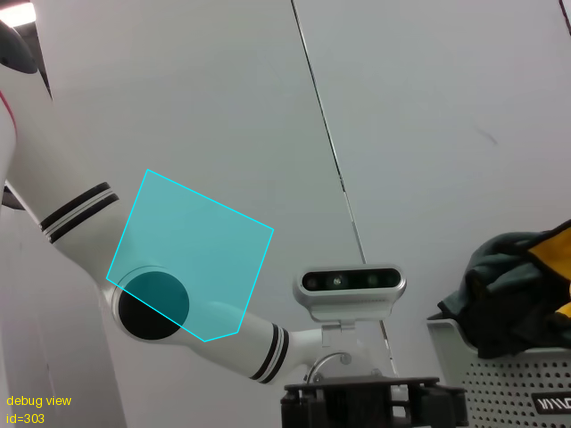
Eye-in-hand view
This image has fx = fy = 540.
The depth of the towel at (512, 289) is 23.9 inches.
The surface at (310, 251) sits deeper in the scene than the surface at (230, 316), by 12.1 inches.
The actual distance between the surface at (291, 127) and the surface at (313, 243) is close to 7.0 inches.
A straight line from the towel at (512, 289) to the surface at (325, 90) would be 15.4 inches long.
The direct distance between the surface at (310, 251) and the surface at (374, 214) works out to 4.3 inches.
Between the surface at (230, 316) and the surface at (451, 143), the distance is 17.7 inches.
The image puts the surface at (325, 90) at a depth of 31.9 inches.
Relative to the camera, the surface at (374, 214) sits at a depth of 31.6 inches.
